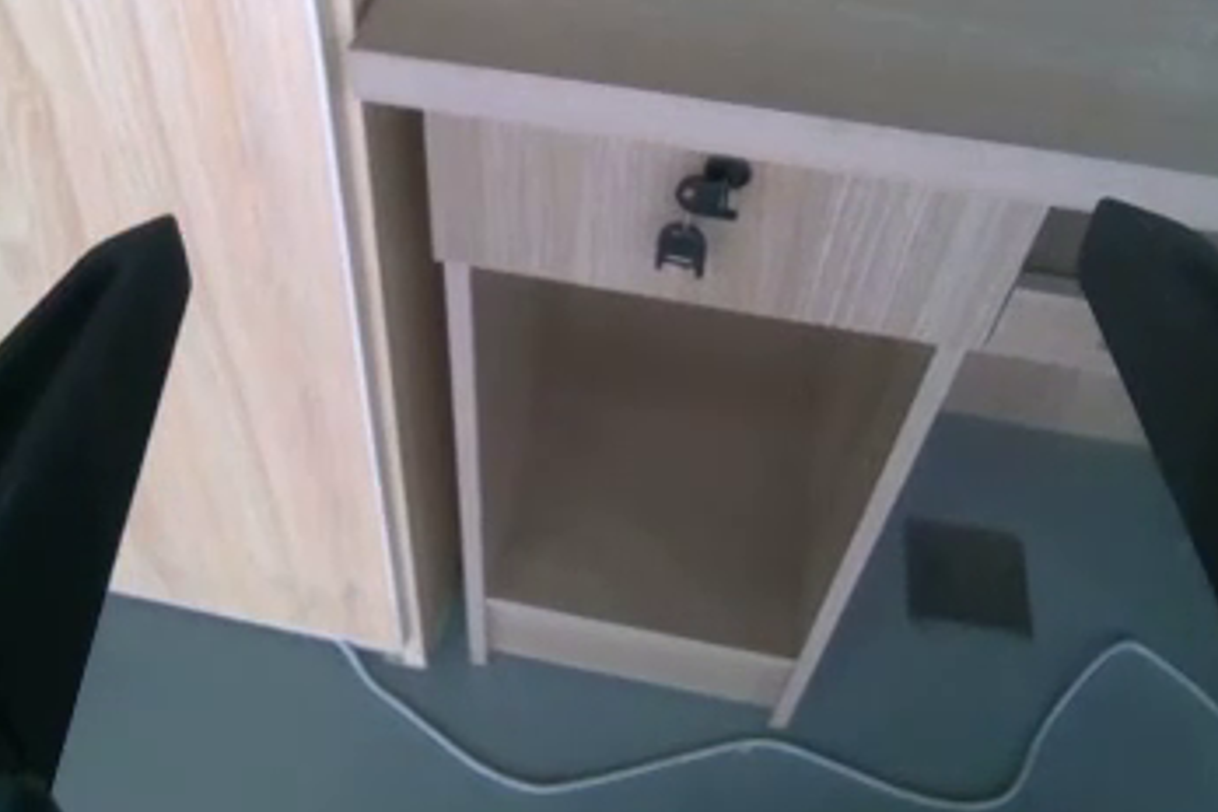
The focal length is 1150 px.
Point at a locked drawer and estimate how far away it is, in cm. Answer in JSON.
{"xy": [845, 253], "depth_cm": 54.4}
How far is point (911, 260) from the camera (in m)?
0.538
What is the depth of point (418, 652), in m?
1.020
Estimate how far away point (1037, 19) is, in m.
0.521
